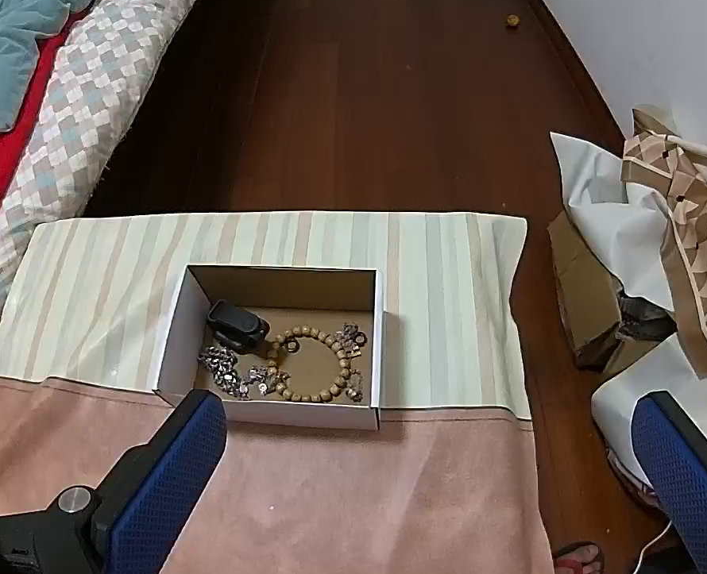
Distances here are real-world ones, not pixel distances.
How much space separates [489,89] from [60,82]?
3.745ft

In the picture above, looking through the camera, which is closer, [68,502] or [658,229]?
[68,502]

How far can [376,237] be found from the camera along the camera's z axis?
516 millimetres

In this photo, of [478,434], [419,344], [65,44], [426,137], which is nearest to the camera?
[478,434]

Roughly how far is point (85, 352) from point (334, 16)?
5.095ft

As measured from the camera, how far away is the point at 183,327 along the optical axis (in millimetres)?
420

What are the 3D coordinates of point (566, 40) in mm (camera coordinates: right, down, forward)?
(677, -806, 1343)

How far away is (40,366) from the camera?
0.459 metres

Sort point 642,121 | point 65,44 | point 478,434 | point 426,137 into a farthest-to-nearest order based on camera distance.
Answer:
1. point 426,137
2. point 642,121
3. point 65,44
4. point 478,434

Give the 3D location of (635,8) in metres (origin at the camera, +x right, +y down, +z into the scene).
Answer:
(0.659, -0.671, 0.891)

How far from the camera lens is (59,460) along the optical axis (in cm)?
40.5

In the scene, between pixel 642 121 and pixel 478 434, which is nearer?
pixel 478 434

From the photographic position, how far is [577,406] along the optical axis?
833 millimetres

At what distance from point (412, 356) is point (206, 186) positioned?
0.904 metres

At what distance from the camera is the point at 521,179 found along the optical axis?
113.4cm

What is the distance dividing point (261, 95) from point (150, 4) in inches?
21.12

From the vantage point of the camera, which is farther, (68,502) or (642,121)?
(642,121)

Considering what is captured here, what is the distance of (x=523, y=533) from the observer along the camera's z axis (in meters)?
0.359

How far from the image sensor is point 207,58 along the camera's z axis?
1.492 m

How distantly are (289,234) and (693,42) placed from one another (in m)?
0.867

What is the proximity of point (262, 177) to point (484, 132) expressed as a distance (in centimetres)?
59.0

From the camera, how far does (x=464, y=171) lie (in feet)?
3.798

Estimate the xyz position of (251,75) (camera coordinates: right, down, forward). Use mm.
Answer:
(-337, -650, 1414)
